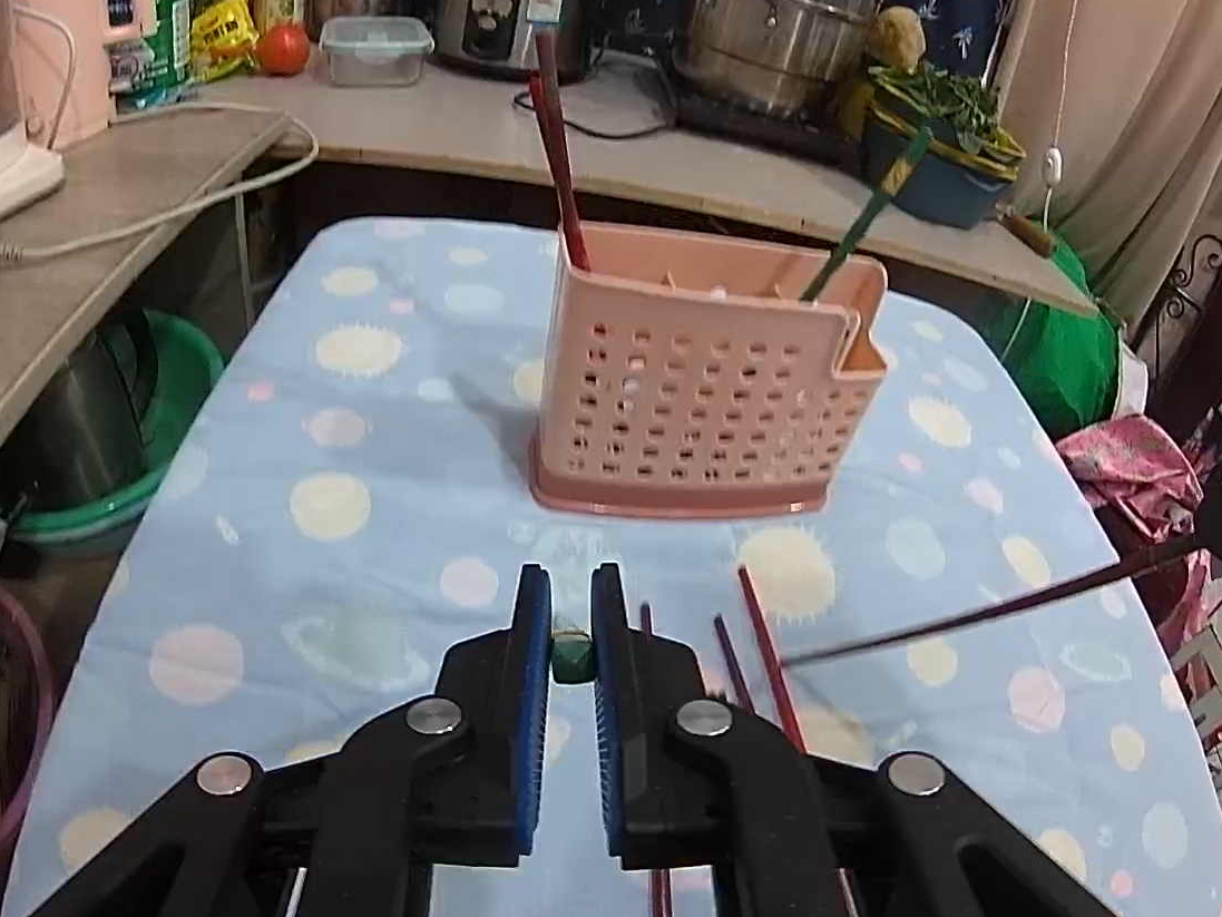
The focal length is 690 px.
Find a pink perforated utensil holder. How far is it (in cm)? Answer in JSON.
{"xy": [697, 394], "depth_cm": 33.8}
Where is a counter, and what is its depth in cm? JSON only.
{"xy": [10, 304], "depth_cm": 33.6}
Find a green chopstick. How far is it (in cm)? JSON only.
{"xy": [868, 213], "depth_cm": 30.9}
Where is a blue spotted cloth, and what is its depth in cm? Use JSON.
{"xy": [390, 485], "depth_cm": 37.7}
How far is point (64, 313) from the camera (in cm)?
34.1
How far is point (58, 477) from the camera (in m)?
0.506
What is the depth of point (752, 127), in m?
0.838
